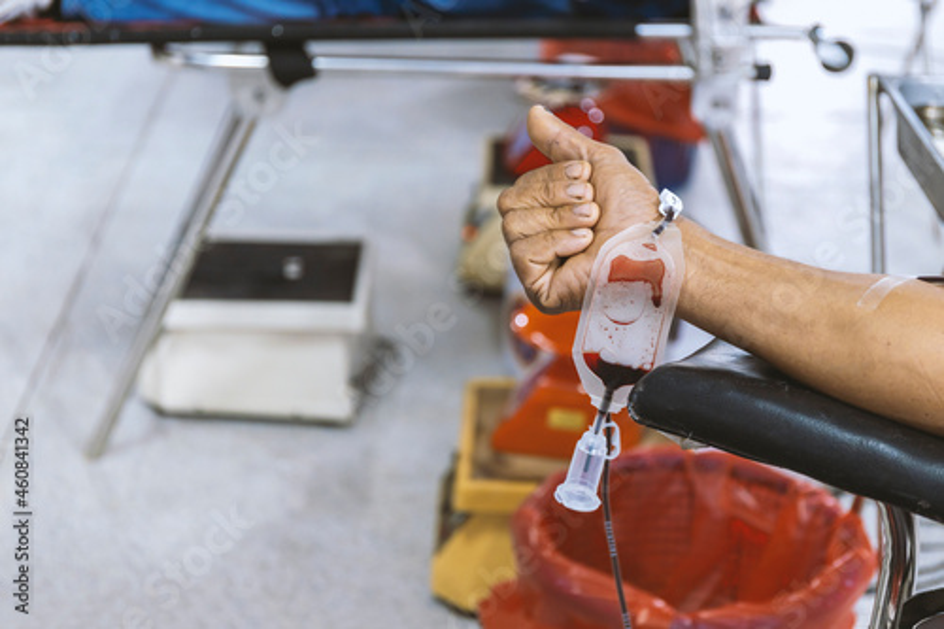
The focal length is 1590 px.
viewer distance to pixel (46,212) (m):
3.0
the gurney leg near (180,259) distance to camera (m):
2.3
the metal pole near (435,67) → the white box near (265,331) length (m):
0.5
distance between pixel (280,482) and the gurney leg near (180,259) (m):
0.4
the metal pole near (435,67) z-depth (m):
2.2
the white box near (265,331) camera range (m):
2.5
